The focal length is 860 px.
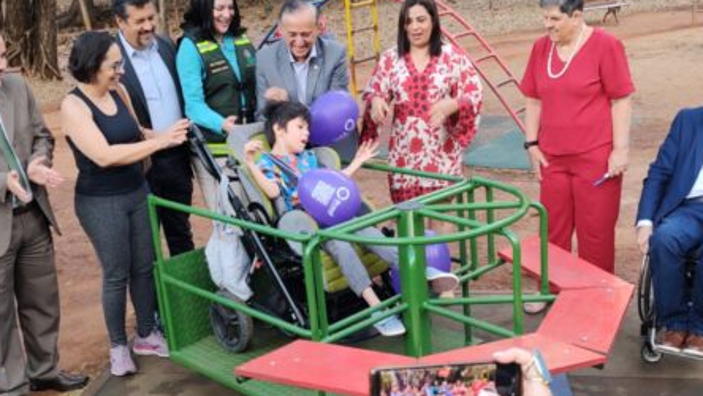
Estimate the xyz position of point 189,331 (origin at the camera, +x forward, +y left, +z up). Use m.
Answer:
(4.37, 0.82, -0.68)

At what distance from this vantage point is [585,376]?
414 centimetres

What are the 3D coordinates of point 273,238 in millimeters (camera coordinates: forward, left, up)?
(4099, 371, -192)

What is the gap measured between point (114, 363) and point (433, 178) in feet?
6.25

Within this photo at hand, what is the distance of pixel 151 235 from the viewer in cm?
438

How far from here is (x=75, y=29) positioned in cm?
2358

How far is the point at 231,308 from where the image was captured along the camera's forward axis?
4.07m

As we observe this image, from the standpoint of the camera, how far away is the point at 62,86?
15.3 m

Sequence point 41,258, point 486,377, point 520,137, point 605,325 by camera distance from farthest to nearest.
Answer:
point 520,137 → point 41,258 → point 605,325 → point 486,377

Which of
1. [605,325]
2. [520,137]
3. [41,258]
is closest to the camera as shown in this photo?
[605,325]

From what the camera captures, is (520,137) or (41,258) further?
(520,137)

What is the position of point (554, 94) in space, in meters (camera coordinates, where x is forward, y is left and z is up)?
(4.43, -1.04, 0.53)

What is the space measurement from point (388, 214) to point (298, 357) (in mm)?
808

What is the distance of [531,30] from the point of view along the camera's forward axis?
1850cm

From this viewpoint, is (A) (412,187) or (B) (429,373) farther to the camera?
(A) (412,187)

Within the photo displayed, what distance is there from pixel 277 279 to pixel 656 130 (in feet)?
22.5

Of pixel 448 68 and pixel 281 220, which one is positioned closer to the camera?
pixel 281 220

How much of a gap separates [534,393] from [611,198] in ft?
9.41

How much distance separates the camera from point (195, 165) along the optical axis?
4722 mm

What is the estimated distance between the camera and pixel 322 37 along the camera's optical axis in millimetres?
4859

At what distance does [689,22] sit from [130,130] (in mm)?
16349

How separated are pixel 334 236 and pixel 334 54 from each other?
155cm

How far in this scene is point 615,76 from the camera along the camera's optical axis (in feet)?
14.1
